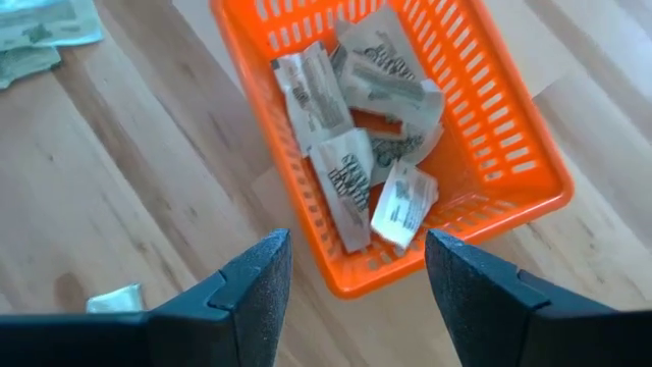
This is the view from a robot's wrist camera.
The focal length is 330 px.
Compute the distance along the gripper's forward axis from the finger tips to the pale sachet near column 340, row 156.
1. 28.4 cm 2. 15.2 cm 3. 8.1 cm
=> 3
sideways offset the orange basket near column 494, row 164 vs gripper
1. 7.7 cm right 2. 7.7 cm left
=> 1
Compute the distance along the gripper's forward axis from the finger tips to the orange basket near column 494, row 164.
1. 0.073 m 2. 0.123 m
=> 1
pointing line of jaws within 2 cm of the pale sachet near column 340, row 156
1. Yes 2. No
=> 1
